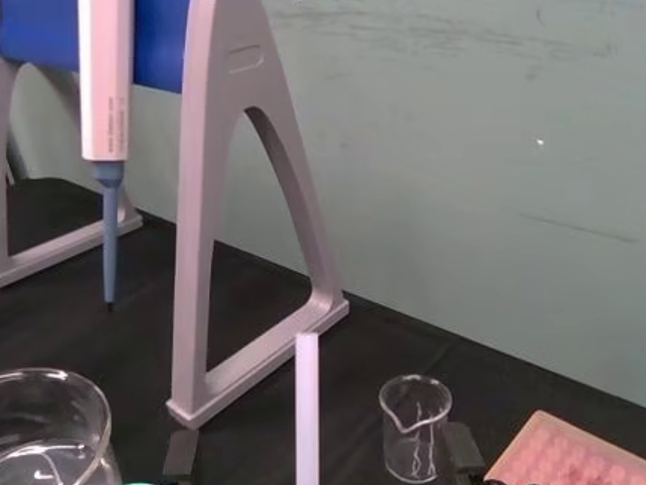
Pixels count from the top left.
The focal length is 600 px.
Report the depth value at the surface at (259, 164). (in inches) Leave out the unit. 36.0
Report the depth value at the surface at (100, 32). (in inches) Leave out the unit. 13.1
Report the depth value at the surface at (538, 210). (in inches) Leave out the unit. 26.1
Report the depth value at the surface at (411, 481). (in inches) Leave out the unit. 13.6
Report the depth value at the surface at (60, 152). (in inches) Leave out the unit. 56.1
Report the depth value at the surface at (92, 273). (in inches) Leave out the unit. 22.0
